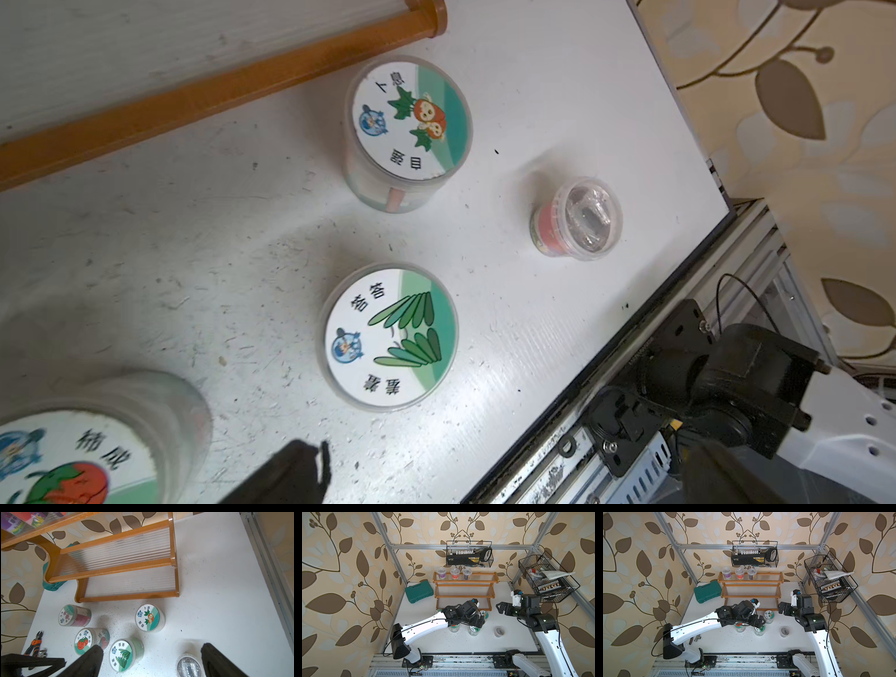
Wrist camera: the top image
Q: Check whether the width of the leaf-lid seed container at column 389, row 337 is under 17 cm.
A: yep
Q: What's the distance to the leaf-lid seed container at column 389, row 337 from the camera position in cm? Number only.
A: 22.7
